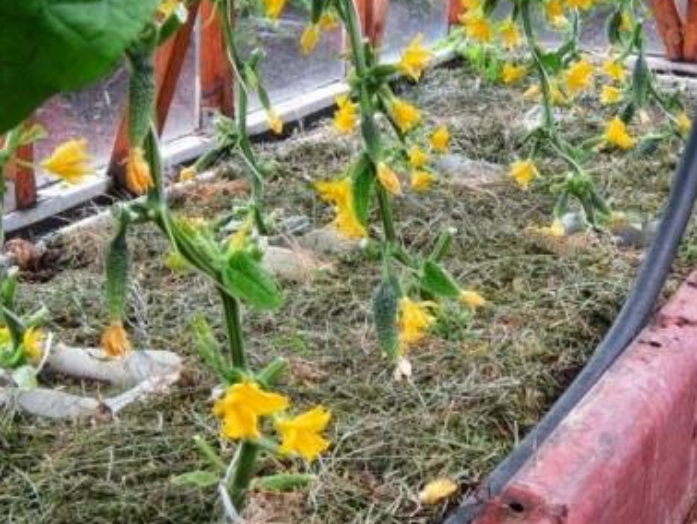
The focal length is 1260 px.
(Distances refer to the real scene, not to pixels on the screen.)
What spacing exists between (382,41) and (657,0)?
0.88 m

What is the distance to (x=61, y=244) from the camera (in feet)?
7.32

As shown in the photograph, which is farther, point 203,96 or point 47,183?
point 203,96

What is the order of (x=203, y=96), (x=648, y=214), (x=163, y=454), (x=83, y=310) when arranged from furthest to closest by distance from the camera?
1. (x=203, y=96)
2. (x=648, y=214)
3. (x=83, y=310)
4. (x=163, y=454)

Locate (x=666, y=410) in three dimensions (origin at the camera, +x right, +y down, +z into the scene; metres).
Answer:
(0.38, 0.18, 1.51)

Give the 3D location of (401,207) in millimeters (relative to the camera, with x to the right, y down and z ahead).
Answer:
(100, -104, 2408)

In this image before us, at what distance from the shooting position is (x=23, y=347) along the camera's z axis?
1.42 metres

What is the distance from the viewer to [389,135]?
9.01 feet

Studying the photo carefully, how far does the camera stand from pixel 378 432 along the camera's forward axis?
151 centimetres

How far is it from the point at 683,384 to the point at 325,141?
4.92 ft

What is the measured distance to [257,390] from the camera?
99 centimetres

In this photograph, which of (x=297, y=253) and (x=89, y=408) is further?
(x=297, y=253)

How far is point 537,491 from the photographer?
126cm

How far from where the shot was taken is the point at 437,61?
3.89 meters

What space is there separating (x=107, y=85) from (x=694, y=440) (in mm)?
1459

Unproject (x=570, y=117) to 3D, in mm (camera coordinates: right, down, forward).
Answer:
(557, -363, 3131)

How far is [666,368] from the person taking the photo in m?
1.56

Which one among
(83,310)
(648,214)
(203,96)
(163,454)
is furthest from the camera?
(203,96)

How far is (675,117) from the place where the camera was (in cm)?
253

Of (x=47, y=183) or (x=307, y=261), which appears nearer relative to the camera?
(x=307, y=261)

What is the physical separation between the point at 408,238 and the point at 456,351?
1.87 feet

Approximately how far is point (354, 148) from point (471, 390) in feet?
4.44

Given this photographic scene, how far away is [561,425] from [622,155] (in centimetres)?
149
